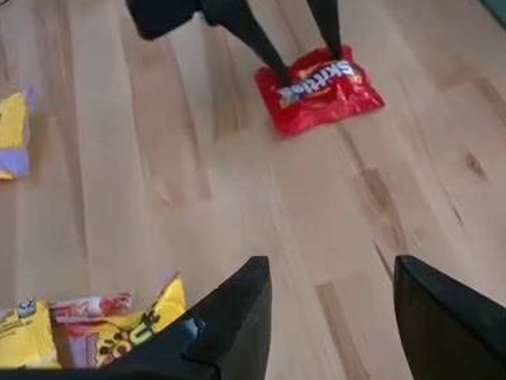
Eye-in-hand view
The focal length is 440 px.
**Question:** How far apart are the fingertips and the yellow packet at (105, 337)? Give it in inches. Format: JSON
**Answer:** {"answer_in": 6.8}

